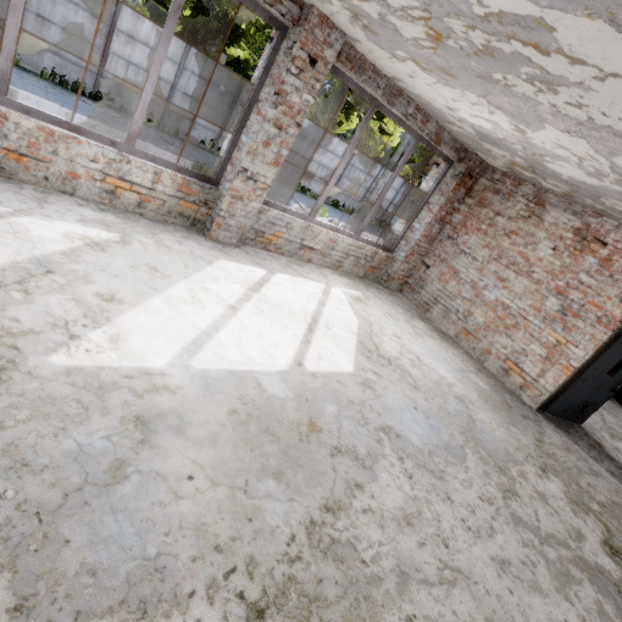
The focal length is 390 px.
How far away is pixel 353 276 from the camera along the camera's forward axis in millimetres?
8261

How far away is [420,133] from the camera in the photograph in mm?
6994

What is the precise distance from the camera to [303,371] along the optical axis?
401 centimetres

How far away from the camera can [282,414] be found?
3269mm

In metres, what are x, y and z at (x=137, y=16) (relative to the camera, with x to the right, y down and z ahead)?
(-7.00, -11.82, 15.06)

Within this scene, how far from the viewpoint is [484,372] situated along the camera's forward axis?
7.36 meters

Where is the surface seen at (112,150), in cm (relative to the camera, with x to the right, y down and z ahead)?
(-236, -190, 447)

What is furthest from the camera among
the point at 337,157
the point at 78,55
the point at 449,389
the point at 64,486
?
the point at 337,157

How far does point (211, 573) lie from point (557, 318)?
6.99m

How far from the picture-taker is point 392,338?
20.6 ft

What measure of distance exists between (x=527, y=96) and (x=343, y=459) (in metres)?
3.65

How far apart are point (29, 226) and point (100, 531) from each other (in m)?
3.05

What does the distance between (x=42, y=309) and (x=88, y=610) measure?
2039mm

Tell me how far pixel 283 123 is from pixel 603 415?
962 centimetres

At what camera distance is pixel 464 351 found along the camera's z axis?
25.6 feet

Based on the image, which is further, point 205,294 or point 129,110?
point 129,110

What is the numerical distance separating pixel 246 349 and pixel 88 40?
689 inches

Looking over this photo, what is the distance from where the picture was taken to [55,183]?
4.36m

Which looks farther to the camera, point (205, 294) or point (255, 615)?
point (205, 294)

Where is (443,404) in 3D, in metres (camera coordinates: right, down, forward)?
(1.70, 1.20, 5.18)

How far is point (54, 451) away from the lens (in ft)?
6.58

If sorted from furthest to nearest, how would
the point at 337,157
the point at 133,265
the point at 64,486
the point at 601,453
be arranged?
the point at 337,157 > the point at 601,453 > the point at 133,265 > the point at 64,486
